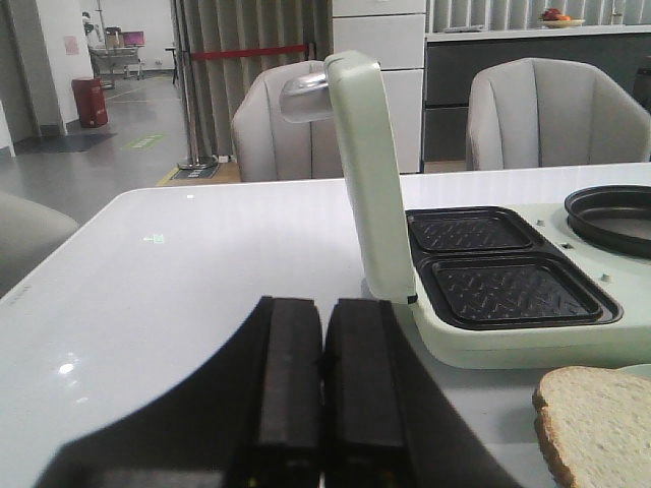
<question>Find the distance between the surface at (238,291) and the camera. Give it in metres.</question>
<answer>around 0.549 metres</answer>
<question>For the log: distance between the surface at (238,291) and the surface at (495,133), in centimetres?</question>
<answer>around 102.0 centimetres</answer>
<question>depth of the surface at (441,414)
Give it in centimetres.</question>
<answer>around 7.9 centimetres</answer>
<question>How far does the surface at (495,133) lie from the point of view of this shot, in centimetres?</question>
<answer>around 134.8 centimetres</answer>
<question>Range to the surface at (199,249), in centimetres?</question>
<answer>around 65.7 centimetres</answer>
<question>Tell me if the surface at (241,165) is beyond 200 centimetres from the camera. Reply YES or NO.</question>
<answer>NO</answer>
